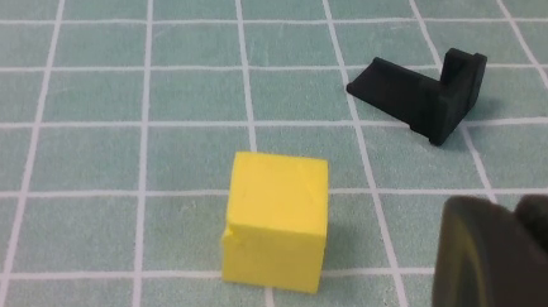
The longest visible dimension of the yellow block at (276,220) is 48 millimeters.
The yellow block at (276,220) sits 260 millimeters from the camera.
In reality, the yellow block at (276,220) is 34 millimeters wide.
